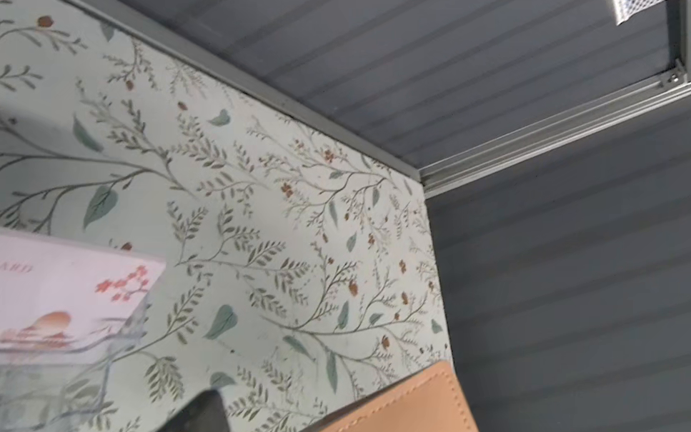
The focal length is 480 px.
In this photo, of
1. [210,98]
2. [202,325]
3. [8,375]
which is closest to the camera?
[8,375]

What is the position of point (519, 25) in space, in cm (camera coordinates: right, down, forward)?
(19.3, -20.0, 49.3)

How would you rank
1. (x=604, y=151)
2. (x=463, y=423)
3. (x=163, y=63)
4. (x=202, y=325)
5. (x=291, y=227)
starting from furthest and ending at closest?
(x=604, y=151), (x=291, y=227), (x=163, y=63), (x=202, y=325), (x=463, y=423)

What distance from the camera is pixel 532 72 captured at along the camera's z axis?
582 mm

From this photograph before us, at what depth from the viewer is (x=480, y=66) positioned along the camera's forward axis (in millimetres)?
562

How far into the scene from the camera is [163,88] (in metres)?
0.430

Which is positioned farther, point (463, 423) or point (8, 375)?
point (8, 375)

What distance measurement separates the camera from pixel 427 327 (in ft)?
2.186

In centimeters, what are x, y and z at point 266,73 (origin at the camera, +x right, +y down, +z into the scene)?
(-8.4, -14.9, 55.3)

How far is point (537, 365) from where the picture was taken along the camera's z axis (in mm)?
677

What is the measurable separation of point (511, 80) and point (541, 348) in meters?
0.362

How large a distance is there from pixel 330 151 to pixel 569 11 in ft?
1.050

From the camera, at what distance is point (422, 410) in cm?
20.3

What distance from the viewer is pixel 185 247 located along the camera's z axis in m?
0.411

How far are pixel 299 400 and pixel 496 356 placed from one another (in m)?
0.368

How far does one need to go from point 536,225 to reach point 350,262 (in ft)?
1.047

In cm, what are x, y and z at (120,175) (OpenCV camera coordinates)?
(-15.1, -3.0, 38.4)

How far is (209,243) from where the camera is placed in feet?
1.402

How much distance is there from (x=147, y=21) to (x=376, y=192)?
0.319 m

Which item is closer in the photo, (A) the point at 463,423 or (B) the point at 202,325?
(A) the point at 463,423

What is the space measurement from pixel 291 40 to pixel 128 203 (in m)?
0.217

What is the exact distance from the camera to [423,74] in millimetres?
573

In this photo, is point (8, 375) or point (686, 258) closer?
point (8, 375)
